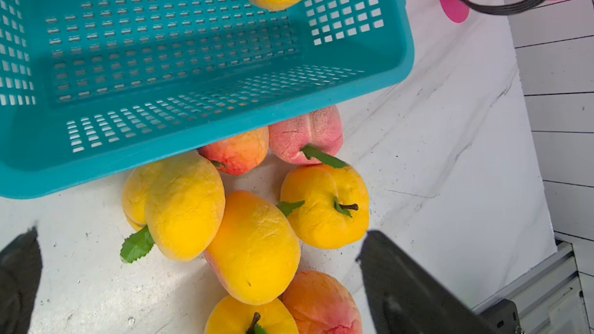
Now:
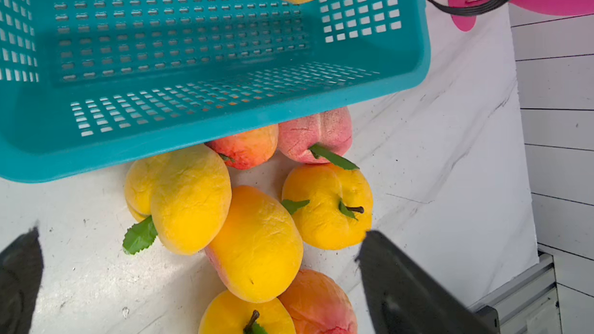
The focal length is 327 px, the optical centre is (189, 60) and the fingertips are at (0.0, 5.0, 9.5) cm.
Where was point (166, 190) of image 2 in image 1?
[159, 199]
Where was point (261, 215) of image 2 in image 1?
[255, 217]
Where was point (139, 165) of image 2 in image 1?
[133, 177]
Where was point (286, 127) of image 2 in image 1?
[277, 130]
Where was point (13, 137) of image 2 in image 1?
[8, 157]
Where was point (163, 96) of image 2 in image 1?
[154, 109]
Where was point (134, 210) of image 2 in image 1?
[132, 220]
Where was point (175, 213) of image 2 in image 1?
[169, 220]
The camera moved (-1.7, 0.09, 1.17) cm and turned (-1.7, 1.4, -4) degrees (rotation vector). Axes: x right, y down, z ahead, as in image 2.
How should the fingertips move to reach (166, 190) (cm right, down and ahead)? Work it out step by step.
Same point in image 1: (159, 199)
Lens distortion: small
Corrected for the turn = (159, 199) rotated by (1.7, -1.4, 4) degrees = (142, 185)
Parallax in x = 142 − 166 = -24 px
Pixels from centre = 142 − 189 = -47 px
Depth = (focal length × move right − pixels from centre × move ahead) ÷ parallax = (327 × (-1.7) − (-47) × 1.17) ÷ (-24) = (-555.9 − (-54.99)) ÷ (-24) = -500.91 ÷ (-24) = 20.9 cm
Right of the camera ≈ -1.5 cm
Down from the camera ≈ 7.8 cm
Offset = (right, down, depth) − fingertips = (-1.5, 7.8, 20.9) − (0.0, 5.0, 9.5) = (-1.5, 2.8, 11.4) cm
Between the fingers? no
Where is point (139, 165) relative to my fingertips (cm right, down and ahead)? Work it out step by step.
Same point in image 1: (133, 177)
Lens distortion: small
Corrected for the turn = (133, 177) rotated by (1.7, -1.4, 4) degrees = (118, 162)
Parallax in x = 118 − 139 = -21 px
Pixels from centre = 118 − 189 = -71 px
Depth = (focal length × move right − pixels from centre × move ahead) ÷ parallax = (327 × (-1.7) − (-71) × 1.17) ÷ (-21) = (-555.9 − (-83.07)) ÷ (-21) = -472.83 ÷ (-21) = 22.5 cm
Right of the camera ≈ -3.5 cm
Down from the camera ≈ 6.8 cm
Offset = (right, down, depth) − fingertips = (-3.5, 6.8, 22.5) − (0.0, 5.0, 9.5) = (-3.5, 1.8, 13.0) cm
Between the fingers? no
